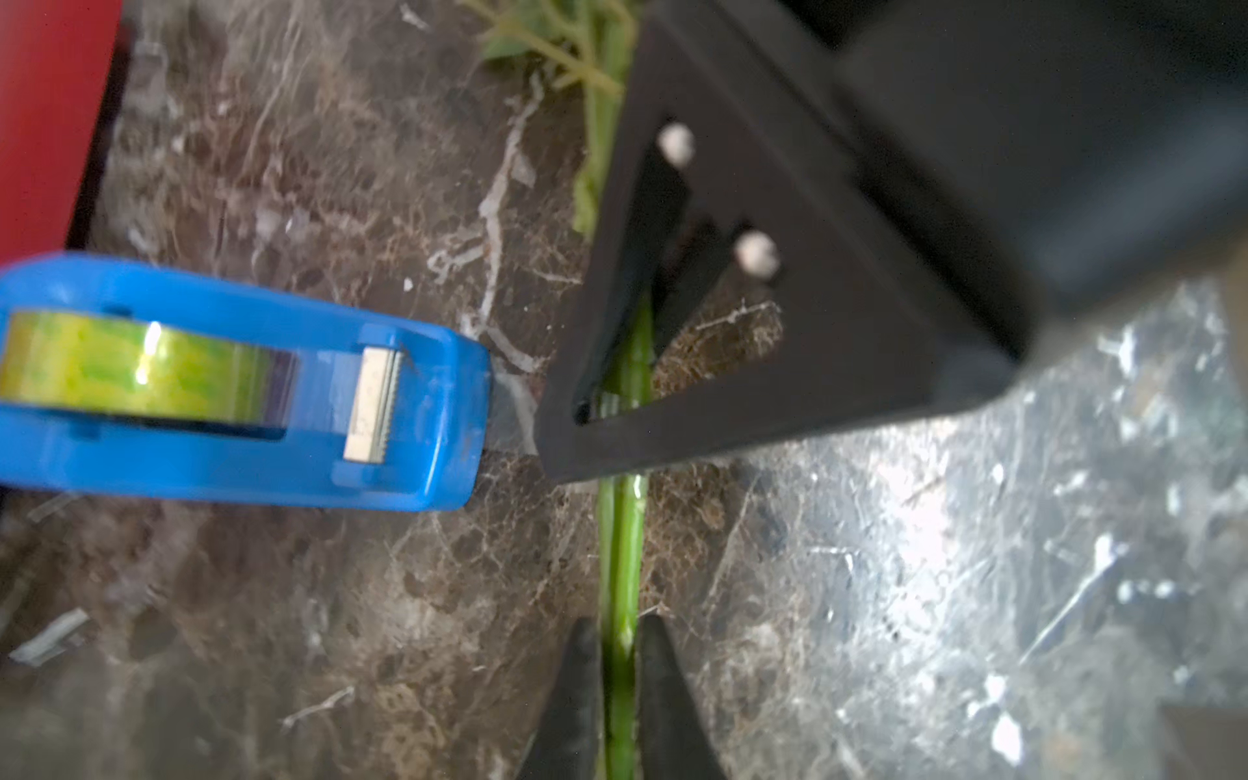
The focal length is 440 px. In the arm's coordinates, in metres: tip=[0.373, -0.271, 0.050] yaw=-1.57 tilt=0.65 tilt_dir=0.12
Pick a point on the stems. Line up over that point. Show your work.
Stems: at (621, 541)
Spot straight below the gripper: (619, 636)
Gap right in the image ≈ 0.001 m
Gap up in the image ≈ 0.020 m
Image right, in the arm's axes = (cos(yaw), sin(yaw)) = (cos(-1.57), sin(-1.57)) = (0.001, -1.000)
Image up, in the arm's axes = (-sin(yaw), cos(yaw)) = (1.000, 0.001)
Move = gap right × image right + gap up × image up = 0.001 × (0.001, -1.000) + 0.020 × (1.000, 0.001) = (0.020, -0.001) m
Target = tip + move = (0.373, -0.271) + (0.020, -0.001) = (0.393, -0.272) m
Length of the move = √(0.020² + (-0.001)²) = 0.02002 m
Lined up already (within 0.02 m)? 0.02002 ≥ 0.02, so no
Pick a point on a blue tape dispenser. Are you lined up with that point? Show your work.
Blue tape dispenser: at (272, 383)
Spot straight below the gripper: (619, 636)
Gap right in the image ≈ -0.091 m
Gap up in the image ≈ 0.054 m
Image right, in the arm's axes = (cos(yaw), sin(yaw)) = (cos(-1.57), sin(-1.57)) = (0.001, -1.000)
Image up, in the arm's axes = (-sin(yaw), cos(yaw)) = (1.000, 0.001)
Move = gap right × image right + gap up × image up = -0.091 × (0.001, -1.000) + 0.054 × (1.000, 0.001) = (0.054, 0.091) m
Target = tip + move = (0.373, -0.271) + (0.054, 0.091) = (0.427, -0.180) m
Length of the move = √(0.054² + 0.091²) = 0.106 m
Lined up (within 0.02 m)? 0.106 ≥ 0.02, so no
